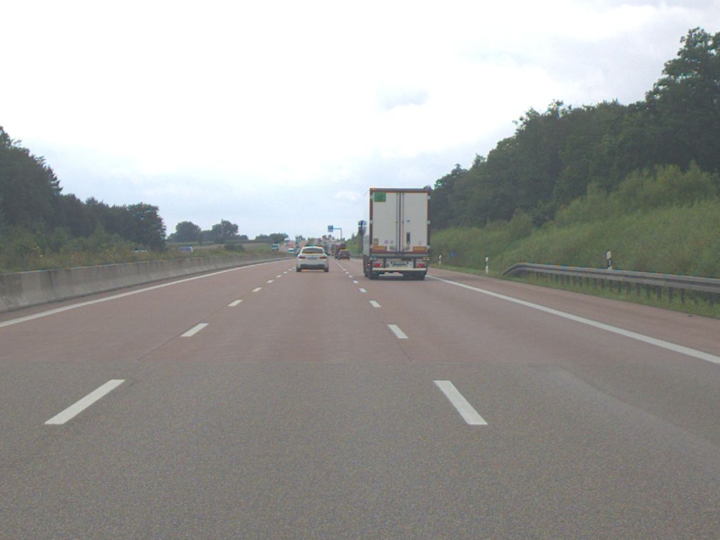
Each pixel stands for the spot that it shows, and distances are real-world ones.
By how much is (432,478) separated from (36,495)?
2578 millimetres

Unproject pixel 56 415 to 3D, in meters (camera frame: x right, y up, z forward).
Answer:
(-2.63, -1.25, 19.80)

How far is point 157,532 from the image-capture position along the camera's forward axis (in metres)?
12.1

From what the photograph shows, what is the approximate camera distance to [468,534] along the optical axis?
1200 cm

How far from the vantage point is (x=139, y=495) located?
45.6 ft

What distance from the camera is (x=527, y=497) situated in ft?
45.2

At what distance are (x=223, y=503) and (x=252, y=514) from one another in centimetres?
58

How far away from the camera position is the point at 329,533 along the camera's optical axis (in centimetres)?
1200

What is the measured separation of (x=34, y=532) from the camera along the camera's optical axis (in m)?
12.0

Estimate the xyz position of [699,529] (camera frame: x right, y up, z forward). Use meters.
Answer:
(1.81, -1.38, 12.22)

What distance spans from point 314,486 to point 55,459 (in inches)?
100

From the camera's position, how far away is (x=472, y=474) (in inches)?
596

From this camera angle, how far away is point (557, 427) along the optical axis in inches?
744

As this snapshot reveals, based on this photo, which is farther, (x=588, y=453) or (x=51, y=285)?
(x=51, y=285)

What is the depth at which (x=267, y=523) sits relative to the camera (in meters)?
12.4

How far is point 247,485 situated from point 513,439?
13.0ft

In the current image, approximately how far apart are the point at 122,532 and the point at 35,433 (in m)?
6.18

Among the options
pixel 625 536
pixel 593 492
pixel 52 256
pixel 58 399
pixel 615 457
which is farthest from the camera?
pixel 52 256

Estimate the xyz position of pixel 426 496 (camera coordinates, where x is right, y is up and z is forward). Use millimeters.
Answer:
(404, -1371, 13919)

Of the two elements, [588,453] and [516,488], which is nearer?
[516,488]

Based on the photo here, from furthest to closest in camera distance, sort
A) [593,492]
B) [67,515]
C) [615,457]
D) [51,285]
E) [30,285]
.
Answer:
[51,285] → [30,285] → [615,457] → [593,492] → [67,515]

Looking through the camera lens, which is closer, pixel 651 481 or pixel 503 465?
pixel 651 481

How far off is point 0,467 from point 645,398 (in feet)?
29.4
